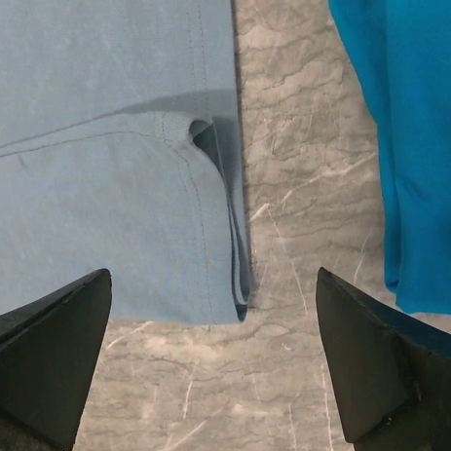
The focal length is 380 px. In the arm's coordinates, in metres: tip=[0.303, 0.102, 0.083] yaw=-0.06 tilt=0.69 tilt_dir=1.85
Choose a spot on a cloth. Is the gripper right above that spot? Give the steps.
Cloth: at (441, 65)
Going straight down, the gripper lands at: (250, 235)
Error right in the image ≈ 0.082 m
Error up in the image ≈ 0.083 m
Image right, in the arm's axes = (cos(yaw), sin(yaw)) = (cos(-0.06), sin(-0.06)) = (0.998, -0.060)
Image up, in the arm's axes = (-sin(yaw), cos(yaw)) = (0.060, 0.998)
Move = error right · image right + error up · image up = 0.082 · (0.998, -0.060) + 0.083 · (0.060, 0.998) = (0.087, 0.078) m
Target = tip + move = (0.303, 0.102) + (0.087, 0.078) = (0.390, 0.180) m
Distance to move = √(0.087² + 0.078²) = 0.117 m
Lined up (within 0.02 m)? 0.117 ≥ 0.02, so no
